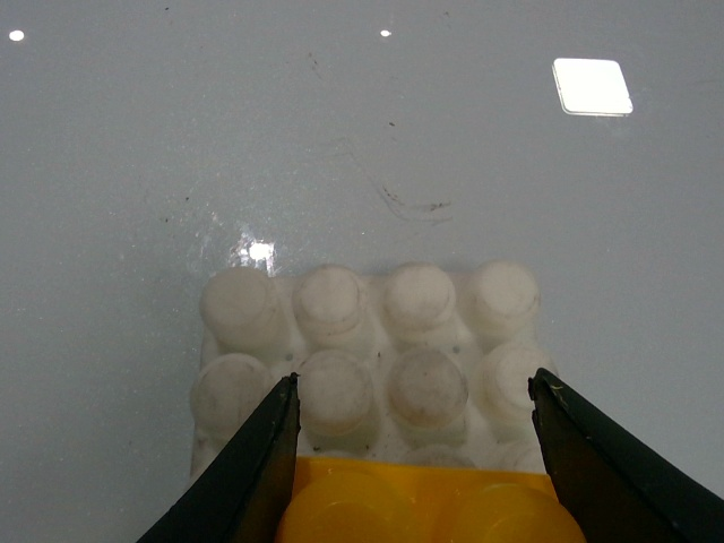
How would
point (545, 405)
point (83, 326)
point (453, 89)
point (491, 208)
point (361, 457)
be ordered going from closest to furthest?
point (545, 405), point (361, 457), point (83, 326), point (491, 208), point (453, 89)

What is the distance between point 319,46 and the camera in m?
0.251

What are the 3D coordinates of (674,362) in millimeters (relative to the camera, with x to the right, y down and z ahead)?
(123, 33, 176)

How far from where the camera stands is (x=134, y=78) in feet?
0.767

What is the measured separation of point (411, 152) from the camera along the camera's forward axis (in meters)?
0.220

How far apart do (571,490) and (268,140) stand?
0.630 feet

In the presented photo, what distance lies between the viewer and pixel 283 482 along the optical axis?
8.4cm

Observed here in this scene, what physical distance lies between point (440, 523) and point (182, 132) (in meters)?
0.208

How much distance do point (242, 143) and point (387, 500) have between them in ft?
0.610

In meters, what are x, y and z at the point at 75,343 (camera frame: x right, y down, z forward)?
(-0.110, 0.025, 0.172)

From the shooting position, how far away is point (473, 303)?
0.154m

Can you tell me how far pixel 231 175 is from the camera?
20.9 centimetres

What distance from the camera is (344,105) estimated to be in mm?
231

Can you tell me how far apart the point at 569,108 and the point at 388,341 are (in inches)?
6.77

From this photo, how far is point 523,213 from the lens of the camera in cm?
20.6

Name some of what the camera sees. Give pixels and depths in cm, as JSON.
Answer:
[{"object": "yellow block", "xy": [419, 511], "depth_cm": 8.0}]

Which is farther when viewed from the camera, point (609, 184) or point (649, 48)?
point (649, 48)

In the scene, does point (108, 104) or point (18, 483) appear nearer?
point (18, 483)
